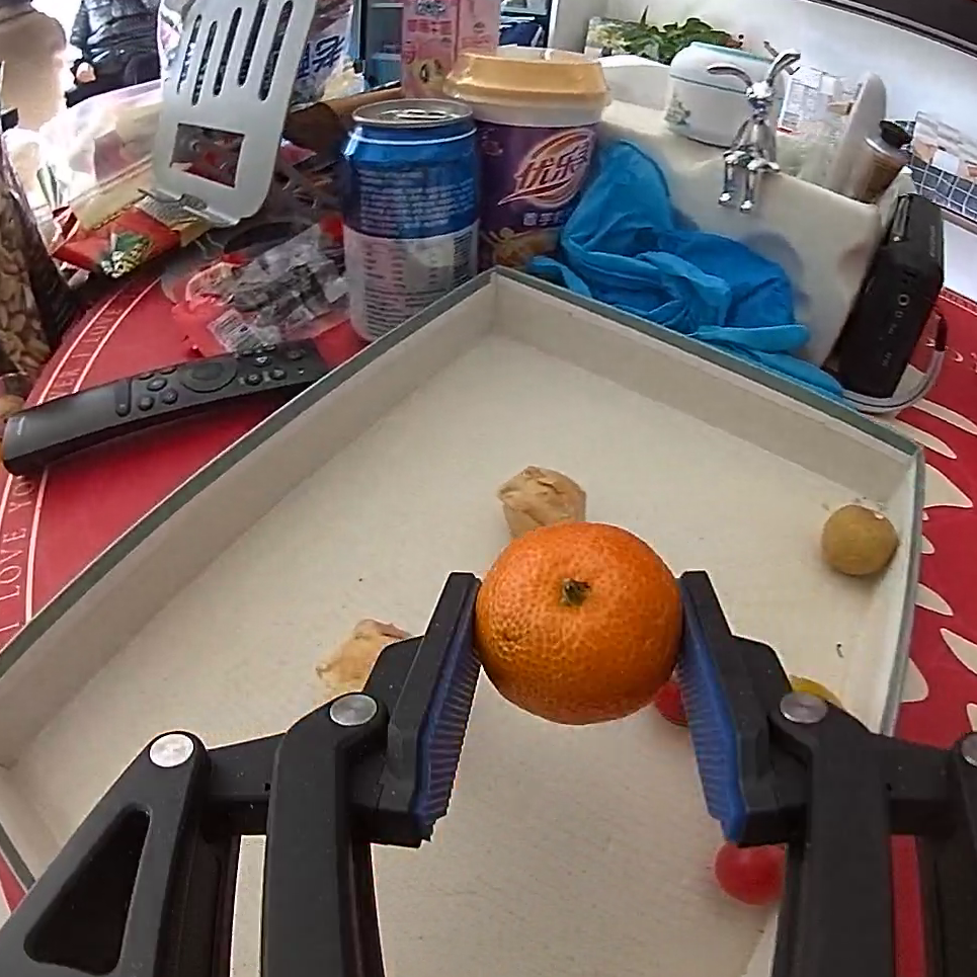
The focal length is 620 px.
If the camera were pointing due south, would the remote at [166, 403] be west or east of the mandarin at [578, 621]?
1) east 2) west
1)

In a 1x2 grid whose cells are indexed by decreasing x, which cell contains the remote at [166, 403], column 0 or column 1?
1) column 0 2) column 1
2)

For someone facing the lens head-on, which arm, left or right, would have to reach across their body to touch the longan at [860, 540]?
1) right 2) left
1)

If the longan at [860, 540] and the mandarin at [578, 621] swapped places, would the longan at [860, 540] look bigger to the camera afterward?
1) yes 2) no
1)

If I tell a helper to swap the mandarin at [578, 621] with the longan at [860, 540], in which direction would they carry the longan at [860, 540] across the image, left or right?
1) right 2) left
2)

Compared with the mandarin at [578, 621], does the remote at [166, 403] have more room between it and the photo's bottom edge?
1) no 2) yes
2)

